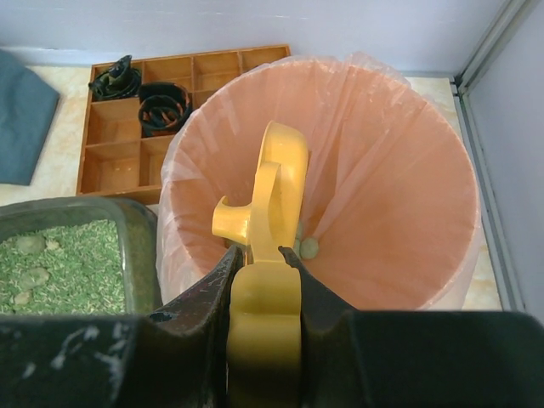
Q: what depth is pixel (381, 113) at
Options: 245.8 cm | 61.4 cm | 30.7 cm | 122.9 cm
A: 30.7 cm
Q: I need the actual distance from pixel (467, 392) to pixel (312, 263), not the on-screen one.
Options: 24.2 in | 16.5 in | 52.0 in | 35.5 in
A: 16.5 in
